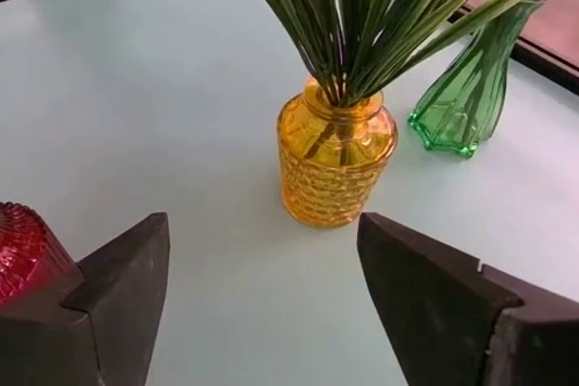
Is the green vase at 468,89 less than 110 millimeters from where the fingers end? No
